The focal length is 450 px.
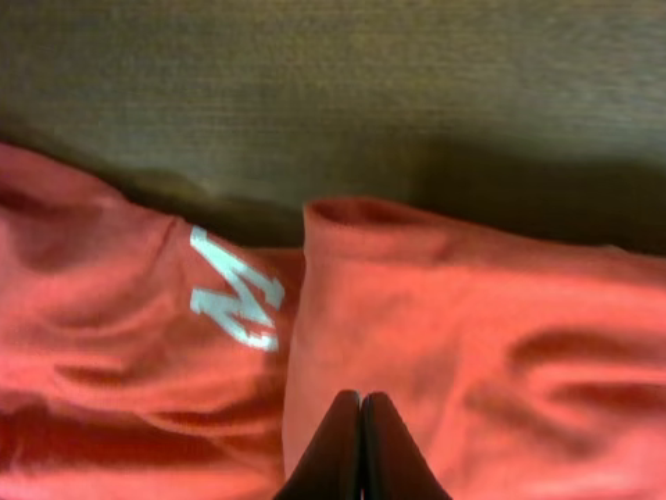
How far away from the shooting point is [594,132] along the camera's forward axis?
14.2 cm

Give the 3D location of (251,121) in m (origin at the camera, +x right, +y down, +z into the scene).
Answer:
(-0.028, -0.045, 0.159)

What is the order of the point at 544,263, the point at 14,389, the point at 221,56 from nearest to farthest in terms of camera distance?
1. the point at 544,263
2. the point at 221,56
3. the point at 14,389

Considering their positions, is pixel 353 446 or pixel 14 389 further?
pixel 14 389

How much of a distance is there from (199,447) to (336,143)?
132mm

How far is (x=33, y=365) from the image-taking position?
175 mm

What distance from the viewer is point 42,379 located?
18.1cm

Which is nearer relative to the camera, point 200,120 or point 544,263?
point 544,263

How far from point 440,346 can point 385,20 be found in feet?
0.339

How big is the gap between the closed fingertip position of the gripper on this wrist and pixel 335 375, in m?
0.038

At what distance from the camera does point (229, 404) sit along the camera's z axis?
173 mm

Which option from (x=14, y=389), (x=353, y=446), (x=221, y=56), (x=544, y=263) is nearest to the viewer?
(x=353, y=446)

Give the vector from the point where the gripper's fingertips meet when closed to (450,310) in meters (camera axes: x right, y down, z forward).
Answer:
(0.027, -0.018, 0.030)

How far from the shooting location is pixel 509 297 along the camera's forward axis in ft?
0.400

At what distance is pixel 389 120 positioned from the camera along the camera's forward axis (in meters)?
0.152

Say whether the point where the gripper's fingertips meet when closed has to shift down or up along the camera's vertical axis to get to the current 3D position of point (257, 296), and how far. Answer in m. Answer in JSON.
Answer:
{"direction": "up", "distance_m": 0.019}

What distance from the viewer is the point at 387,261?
123 millimetres

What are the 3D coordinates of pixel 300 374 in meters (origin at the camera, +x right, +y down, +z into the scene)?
(-0.010, 0.038, 0.137)

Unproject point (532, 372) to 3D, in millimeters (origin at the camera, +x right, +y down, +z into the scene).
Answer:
(58, 36, 127)

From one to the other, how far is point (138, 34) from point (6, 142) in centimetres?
6.9

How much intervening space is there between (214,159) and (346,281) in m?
0.074

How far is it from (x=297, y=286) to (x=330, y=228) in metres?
0.038

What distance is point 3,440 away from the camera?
19.1 cm

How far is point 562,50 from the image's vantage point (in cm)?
13.7

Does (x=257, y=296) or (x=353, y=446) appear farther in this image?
(x=257, y=296)

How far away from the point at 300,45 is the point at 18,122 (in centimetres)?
11.0

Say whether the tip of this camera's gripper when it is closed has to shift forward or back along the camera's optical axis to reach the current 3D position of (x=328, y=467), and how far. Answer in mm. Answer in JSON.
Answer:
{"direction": "back", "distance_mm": 33}
